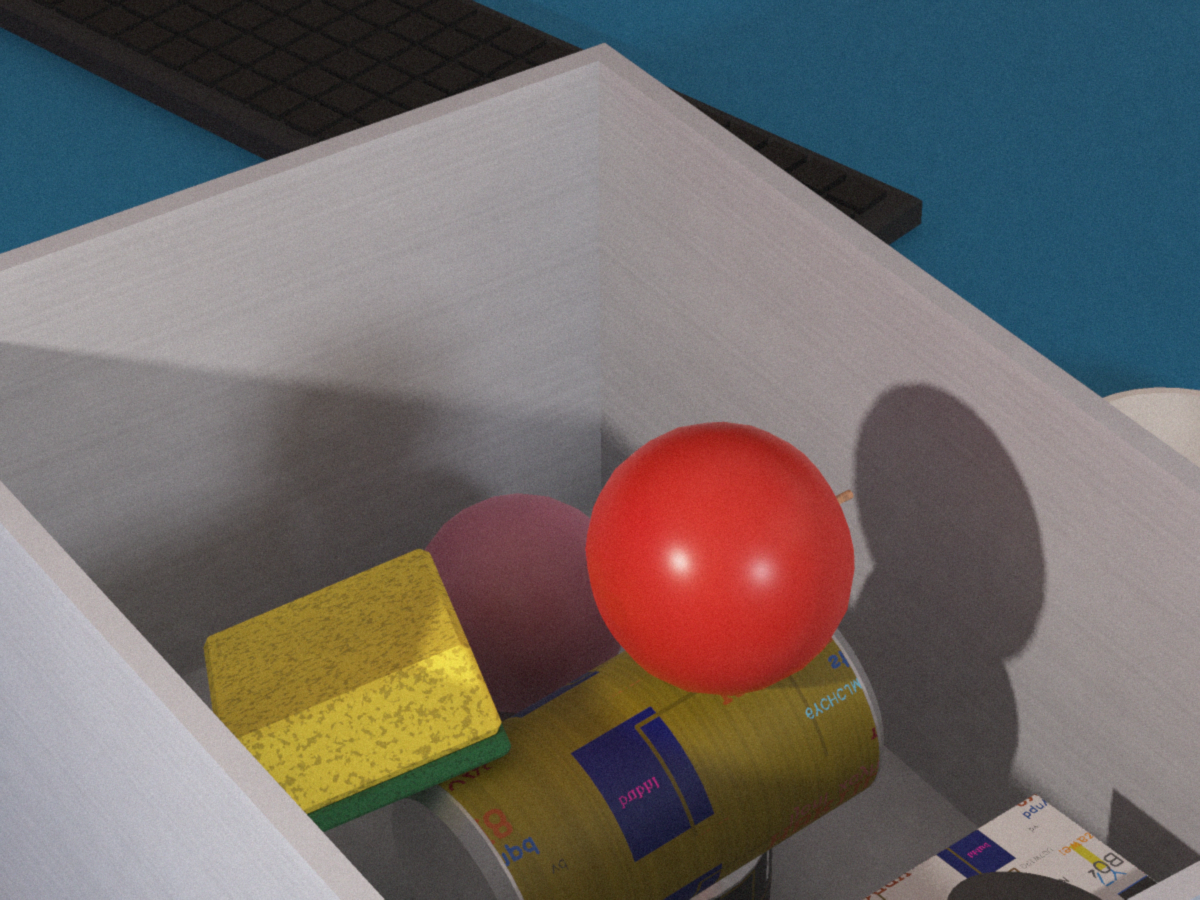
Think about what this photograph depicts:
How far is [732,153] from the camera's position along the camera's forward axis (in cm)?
98.5

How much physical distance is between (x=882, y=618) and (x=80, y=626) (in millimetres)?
277

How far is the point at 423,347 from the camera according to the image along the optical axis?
1.05 m

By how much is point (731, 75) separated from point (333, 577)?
1.208 feet

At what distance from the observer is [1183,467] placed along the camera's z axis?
2.827 feet

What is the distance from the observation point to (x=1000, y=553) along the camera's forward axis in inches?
36.91

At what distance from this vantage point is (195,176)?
51.10 inches

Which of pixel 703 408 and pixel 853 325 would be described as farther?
pixel 703 408

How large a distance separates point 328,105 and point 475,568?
356mm

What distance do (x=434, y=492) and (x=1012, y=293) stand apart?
26.1 centimetres

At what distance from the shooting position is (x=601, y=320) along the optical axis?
1.08 m

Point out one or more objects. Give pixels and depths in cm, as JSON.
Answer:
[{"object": "ball", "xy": [523, 595], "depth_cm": 99.8}]

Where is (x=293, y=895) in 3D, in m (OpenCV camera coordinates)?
(-0.069, 0.100, 0.761)

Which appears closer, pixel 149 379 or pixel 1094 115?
pixel 149 379

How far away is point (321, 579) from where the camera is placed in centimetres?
107.0

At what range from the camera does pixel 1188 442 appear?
113.7cm

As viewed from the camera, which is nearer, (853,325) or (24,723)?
(24,723)

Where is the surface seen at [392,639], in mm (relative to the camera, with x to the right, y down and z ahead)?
(-54, 50, 891)
